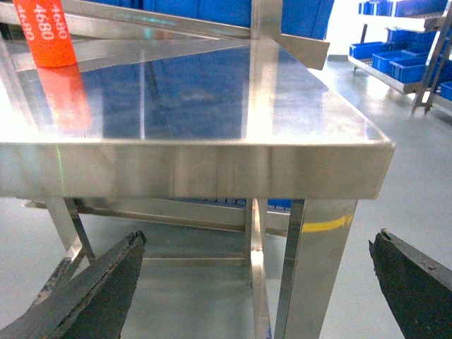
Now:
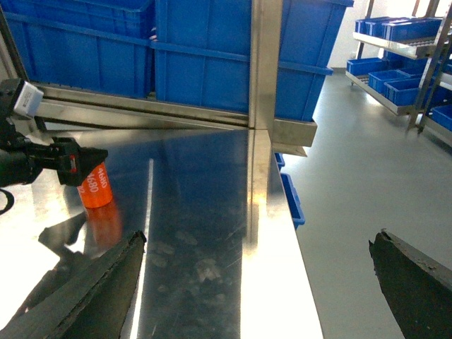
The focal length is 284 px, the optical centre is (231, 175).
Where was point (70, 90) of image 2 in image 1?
out of view
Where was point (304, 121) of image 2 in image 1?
[314, 39]
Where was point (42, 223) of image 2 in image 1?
out of view
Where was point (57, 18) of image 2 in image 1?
out of view
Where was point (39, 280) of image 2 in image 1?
out of view
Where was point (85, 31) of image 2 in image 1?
out of view
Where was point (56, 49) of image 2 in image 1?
out of view
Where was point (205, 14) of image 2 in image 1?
out of view
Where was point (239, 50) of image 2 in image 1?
out of view
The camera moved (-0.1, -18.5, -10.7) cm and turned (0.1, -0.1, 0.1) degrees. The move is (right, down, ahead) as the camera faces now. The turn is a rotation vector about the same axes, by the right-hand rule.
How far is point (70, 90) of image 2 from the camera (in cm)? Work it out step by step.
In image 1: out of view, so can't triangulate
Depth ~ 75.1 cm
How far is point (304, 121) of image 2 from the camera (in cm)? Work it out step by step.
In image 1: (314, 39)
Lens distortion: small
Without the rotation = (314, 39) rotated by (-0.1, 0.1, -0.1) degrees = (314, 39)
Shift in y = 39 - 121 = -82 px
Pixels from centre = 39 - 175 = -136 px
Depth = (focal length * move down - pixels from centre * move ahead) / shift = (284 * (-18.5) - (-136) * (-10.7)) / (-82) = (-5254 - 1455.2) / (-82) = -6709.2 / (-82) = 81.8 cm
